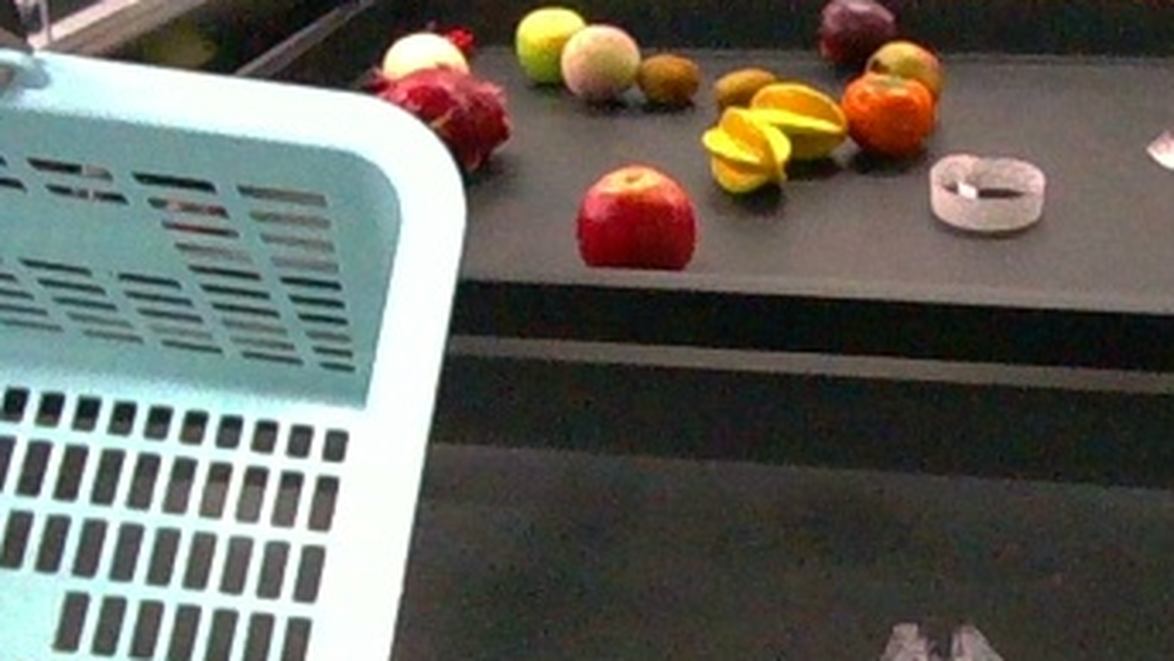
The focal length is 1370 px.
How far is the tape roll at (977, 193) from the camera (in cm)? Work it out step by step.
Actual span ~ 9.2 cm
Edges: (932, 193), (1042, 193)
Span in the image = 1042 - 932 = 110 px
Depth = focal length * actual span / span in the image = 1370 * 9.2 / 110 = 114.6 cm
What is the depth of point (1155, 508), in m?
0.80
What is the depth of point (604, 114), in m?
1.37
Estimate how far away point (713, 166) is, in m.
1.22
